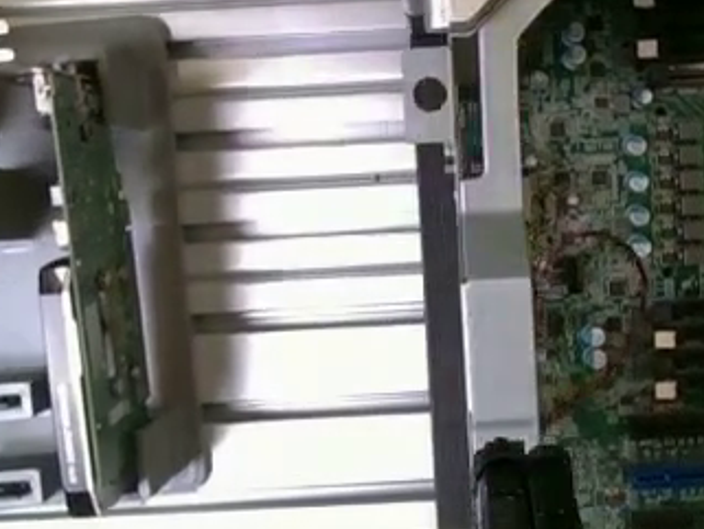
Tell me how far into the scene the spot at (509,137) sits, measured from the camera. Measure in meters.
0.220m
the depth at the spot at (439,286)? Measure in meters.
0.361m
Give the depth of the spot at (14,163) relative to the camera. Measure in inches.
15.2in
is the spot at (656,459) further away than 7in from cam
yep
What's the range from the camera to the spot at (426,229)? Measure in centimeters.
36.1cm
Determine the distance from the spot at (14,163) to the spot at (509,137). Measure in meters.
0.248m
